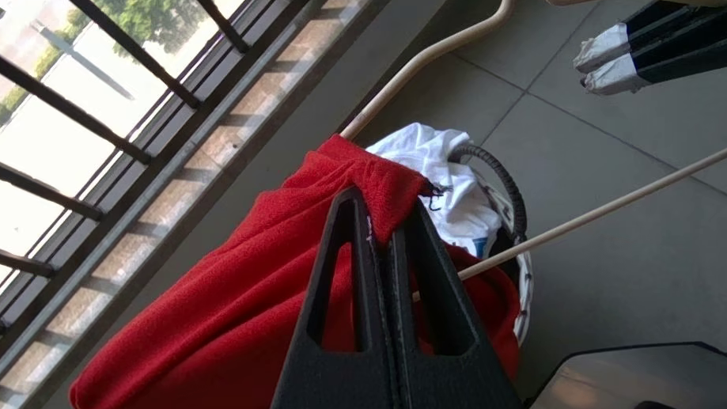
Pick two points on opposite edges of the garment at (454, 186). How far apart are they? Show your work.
Actual size ≈ 19.3 cm
Opposite edges: (405, 127), (495, 235)
Apparent size = sqrt((495 - 405)^2 + (235 - 127)^2) = 141 px
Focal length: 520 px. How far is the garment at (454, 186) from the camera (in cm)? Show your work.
Distance from the camera = focal length * actual size / apparent size = 520 * 19.3 / 141 = 71.2 cm
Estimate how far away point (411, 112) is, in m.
1.167
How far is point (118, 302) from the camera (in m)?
0.925
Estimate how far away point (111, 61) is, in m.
0.807
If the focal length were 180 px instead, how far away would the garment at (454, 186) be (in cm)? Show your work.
Distance from the camera = focal length * actual size / apparent size = 180 * 19.3 / 141 = 24.6 cm
